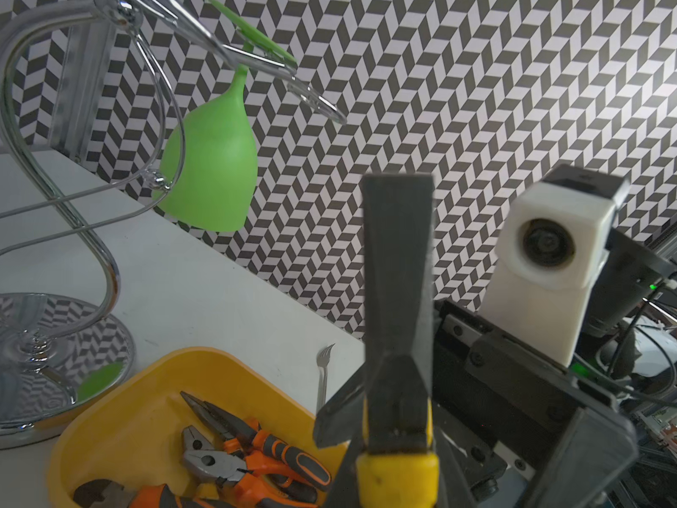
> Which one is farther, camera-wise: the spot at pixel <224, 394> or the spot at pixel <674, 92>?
the spot at pixel <674, 92>
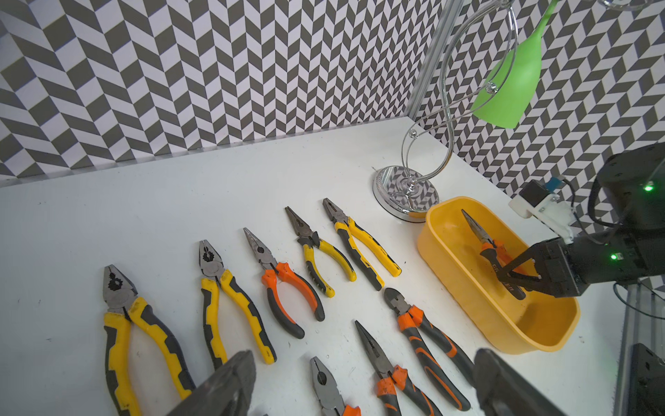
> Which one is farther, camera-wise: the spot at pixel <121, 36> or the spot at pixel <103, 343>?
the spot at pixel <121, 36>
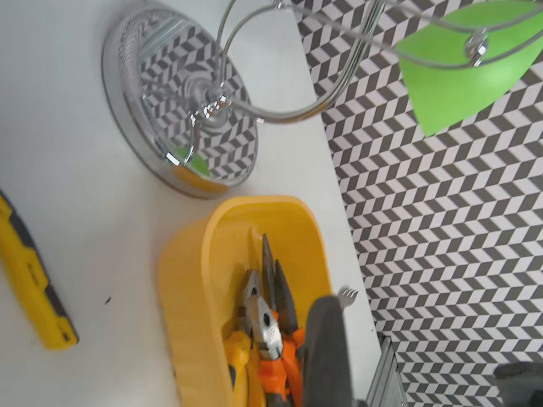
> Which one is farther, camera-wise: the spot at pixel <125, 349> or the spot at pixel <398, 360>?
the spot at pixel <398, 360>
